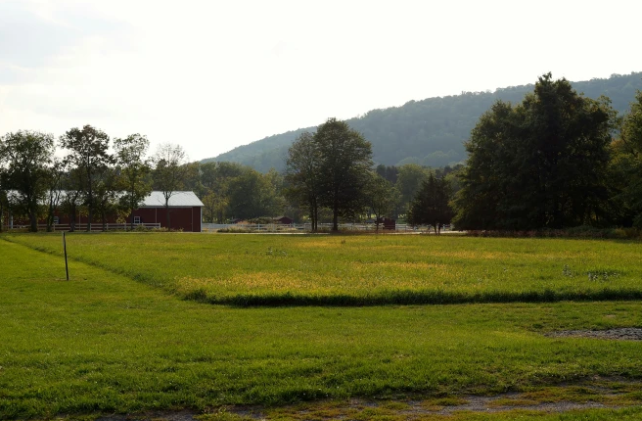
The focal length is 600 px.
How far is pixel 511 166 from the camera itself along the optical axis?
69.2m

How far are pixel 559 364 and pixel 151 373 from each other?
725 cm

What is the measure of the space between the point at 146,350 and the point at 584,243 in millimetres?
40244

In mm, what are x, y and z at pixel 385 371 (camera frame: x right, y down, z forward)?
(1113, 2791, 10461)

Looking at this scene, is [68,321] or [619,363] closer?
[619,363]

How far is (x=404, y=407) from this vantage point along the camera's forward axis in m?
8.95

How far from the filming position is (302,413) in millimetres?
8816

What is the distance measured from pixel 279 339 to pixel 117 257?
1045 inches

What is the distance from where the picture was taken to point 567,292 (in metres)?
20.6

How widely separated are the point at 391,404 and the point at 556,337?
6.69 m

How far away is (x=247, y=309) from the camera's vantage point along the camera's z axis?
18.8 metres

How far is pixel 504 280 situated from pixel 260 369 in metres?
15.4

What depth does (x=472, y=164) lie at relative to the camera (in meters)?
76.9

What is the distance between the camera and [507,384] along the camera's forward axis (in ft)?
32.3

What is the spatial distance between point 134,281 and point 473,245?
28.6 meters

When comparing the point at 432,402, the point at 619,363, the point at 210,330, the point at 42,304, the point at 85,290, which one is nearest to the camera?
the point at 432,402

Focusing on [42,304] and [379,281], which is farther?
[379,281]

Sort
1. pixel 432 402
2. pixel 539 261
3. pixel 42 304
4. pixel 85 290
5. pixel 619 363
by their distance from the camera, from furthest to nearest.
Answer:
pixel 539 261
pixel 85 290
pixel 42 304
pixel 619 363
pixel 432 402

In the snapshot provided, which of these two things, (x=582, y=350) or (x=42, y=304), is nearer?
(x=582, y=350)

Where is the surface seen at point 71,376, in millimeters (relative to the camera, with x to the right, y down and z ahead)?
(-4236, 2821, 10332)

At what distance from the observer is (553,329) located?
50.2 ft

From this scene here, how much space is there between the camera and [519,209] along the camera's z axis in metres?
66.7

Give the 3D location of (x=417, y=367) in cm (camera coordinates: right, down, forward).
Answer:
(171, 279, 1070)
